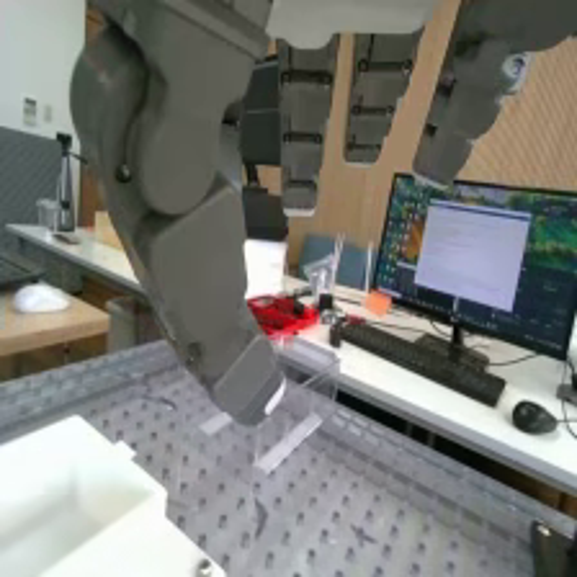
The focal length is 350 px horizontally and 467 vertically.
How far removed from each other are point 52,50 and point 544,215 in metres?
4.562

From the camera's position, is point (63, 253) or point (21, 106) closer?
point (63, 253)

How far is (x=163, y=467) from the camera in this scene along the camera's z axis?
0.342m

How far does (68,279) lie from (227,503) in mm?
3361

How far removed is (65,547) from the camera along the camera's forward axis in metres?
0.230

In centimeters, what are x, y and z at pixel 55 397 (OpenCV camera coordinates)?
(-27.1, 9.5, 40.1)

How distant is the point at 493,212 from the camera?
1.008 meters

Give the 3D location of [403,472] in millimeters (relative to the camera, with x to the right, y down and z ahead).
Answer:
(129, 162, 408)

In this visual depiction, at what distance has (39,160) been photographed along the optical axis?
3285mm

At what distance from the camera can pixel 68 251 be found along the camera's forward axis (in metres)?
1.390

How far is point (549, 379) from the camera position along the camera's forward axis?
103.2 cm

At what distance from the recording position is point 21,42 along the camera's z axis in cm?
348.3

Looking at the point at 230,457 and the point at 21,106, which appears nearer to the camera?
the point at 230,457

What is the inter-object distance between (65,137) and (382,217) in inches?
86.97

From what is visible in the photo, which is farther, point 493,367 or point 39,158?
point 39,158

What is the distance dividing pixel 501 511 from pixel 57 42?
15.760 ft

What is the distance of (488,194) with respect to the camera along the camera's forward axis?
102.0cm

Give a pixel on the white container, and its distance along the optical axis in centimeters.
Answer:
[78,495], 25.8 centimeters
